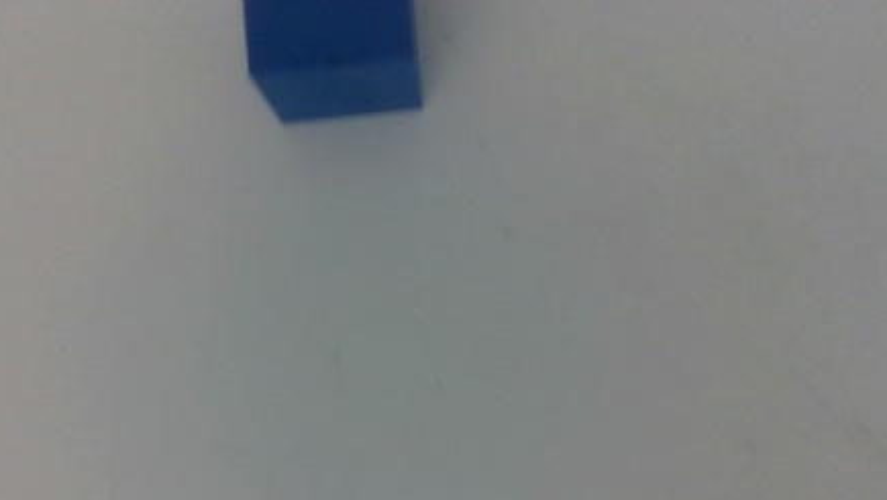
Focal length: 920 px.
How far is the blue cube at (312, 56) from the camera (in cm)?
27.6
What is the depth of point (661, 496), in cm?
31.4
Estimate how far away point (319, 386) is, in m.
0.329
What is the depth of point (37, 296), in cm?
34.1
